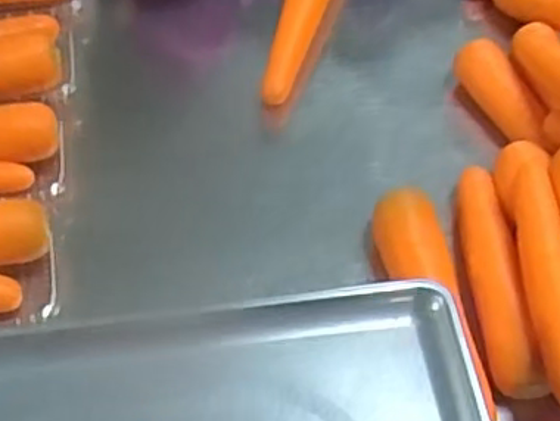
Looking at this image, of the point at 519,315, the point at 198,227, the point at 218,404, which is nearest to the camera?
the point at 218,404

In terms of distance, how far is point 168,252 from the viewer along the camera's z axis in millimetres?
685

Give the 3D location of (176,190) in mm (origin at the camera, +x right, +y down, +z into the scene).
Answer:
(-90, -16, 737)

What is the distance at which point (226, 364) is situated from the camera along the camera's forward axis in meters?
0.476

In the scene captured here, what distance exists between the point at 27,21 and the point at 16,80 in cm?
6.6

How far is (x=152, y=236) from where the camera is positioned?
0.700 m

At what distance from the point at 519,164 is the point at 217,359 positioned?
30.0cm

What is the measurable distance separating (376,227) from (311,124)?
6.17 inches

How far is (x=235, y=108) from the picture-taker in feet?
2.606

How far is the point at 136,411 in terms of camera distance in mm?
463

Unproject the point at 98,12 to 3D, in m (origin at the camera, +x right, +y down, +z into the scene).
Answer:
(-0.188, -0.201, 0.897)

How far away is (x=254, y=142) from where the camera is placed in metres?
0.765

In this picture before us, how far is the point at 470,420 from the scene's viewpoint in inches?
17.34

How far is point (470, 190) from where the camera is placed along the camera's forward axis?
67.9 cm

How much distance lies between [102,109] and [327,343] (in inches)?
16.42

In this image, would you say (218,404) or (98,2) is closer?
(218,404)

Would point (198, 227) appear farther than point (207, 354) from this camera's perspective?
Yes

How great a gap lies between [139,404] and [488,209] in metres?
0.320

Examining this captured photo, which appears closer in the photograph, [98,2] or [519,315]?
[519,315]

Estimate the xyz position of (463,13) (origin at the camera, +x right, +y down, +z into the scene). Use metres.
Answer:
(0.181, -0.191, 0.882)

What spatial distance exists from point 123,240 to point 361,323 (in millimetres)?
273

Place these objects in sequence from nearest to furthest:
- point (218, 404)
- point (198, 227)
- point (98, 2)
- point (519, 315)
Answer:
point (218, 404)
point (519, 315)
point (198, 227)
point (98, 2)

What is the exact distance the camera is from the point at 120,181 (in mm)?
749
